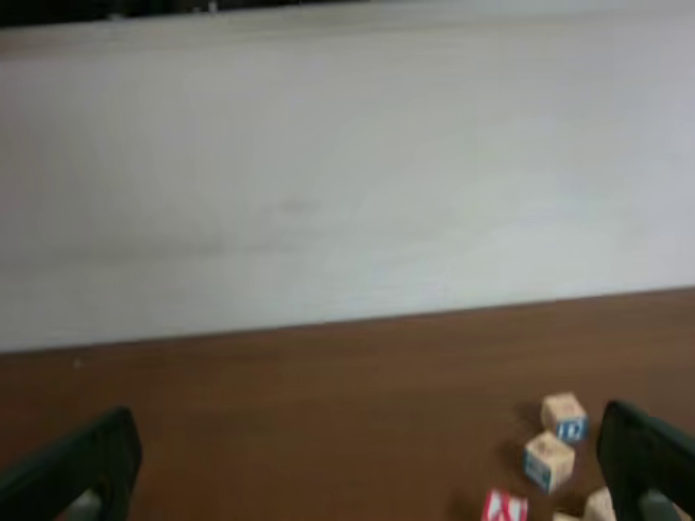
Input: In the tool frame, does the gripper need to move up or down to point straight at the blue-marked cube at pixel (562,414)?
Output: down
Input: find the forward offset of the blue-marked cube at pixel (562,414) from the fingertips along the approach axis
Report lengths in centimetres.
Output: about 26.2 centimetres
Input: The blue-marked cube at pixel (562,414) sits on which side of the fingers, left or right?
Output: right
